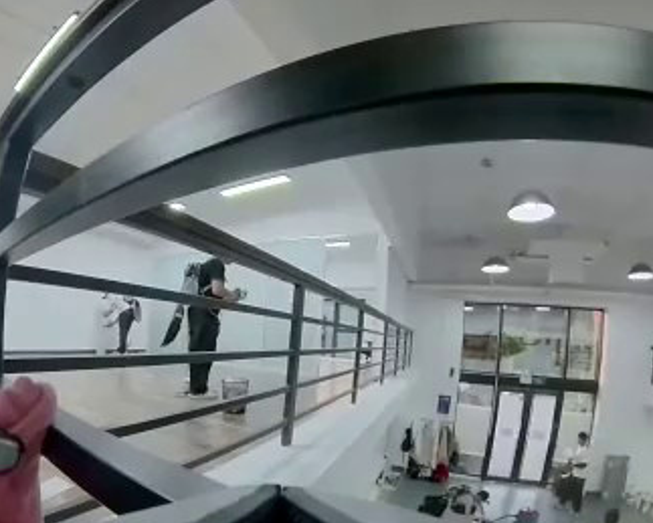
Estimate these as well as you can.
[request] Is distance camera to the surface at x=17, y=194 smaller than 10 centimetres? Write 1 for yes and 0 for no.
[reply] 0
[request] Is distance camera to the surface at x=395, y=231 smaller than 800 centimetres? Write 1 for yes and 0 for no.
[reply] 1
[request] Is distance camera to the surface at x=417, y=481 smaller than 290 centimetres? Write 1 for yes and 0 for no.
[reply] 0
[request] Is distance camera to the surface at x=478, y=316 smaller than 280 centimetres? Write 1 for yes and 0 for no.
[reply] 0
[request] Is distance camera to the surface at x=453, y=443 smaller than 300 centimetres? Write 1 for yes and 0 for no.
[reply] 0
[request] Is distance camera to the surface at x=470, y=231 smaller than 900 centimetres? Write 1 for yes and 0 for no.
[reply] 1
